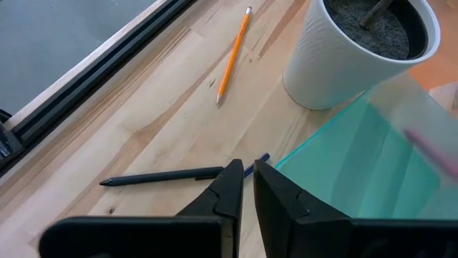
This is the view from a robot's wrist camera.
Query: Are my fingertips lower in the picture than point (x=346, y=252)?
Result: No.
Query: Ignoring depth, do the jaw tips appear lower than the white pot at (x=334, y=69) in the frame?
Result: Yes.
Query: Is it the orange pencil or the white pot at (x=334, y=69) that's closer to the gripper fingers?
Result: Pretty sure it's the white pot.
